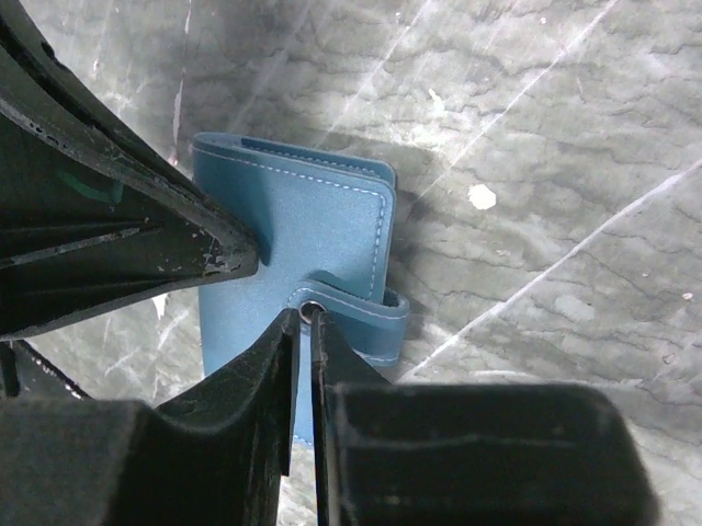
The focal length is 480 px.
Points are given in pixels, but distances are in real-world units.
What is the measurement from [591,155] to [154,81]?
15.4 cm

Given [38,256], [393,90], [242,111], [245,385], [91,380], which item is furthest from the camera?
[91,380]

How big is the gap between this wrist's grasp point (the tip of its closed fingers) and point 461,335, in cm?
5.0

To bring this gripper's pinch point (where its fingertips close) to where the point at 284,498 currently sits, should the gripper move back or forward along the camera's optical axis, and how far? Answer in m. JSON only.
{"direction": "forward", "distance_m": 0.083}

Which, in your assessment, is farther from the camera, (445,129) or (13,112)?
(445,129)

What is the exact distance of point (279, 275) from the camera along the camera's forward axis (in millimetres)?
159

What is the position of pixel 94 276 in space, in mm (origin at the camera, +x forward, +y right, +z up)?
(135, -75, -4)

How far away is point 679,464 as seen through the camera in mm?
137

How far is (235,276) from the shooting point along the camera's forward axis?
154mm

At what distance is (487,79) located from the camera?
0.411 ft

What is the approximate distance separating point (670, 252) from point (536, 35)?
0.204 ft

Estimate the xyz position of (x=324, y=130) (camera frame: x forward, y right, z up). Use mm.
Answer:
(152, -9, 42)

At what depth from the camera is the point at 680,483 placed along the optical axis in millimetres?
138

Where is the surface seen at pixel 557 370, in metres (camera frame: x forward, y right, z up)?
(0.144, 0.061, -0.032)

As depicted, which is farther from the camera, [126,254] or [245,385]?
[126,254]

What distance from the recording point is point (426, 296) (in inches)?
6.13

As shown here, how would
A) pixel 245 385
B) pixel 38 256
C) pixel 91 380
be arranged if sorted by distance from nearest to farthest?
pixel 245 385 < pixel 38 256 < pixel 91 380

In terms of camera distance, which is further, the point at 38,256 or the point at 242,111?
the point at 242,111

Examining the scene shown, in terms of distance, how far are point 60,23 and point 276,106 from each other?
4.52 inches

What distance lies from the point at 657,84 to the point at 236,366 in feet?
0.367

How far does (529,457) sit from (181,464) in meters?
0.031

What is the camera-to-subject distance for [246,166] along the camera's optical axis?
0.148 meters

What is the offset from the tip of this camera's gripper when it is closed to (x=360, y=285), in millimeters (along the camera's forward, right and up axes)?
(-3, 17, 11)

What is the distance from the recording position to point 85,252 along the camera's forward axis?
0.129 metres

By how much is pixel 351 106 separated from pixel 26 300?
109 millimetres

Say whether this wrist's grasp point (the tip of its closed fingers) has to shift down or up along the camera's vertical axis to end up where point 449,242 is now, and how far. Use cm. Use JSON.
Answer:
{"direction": "up", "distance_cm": 2.4}

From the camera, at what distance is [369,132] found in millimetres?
145
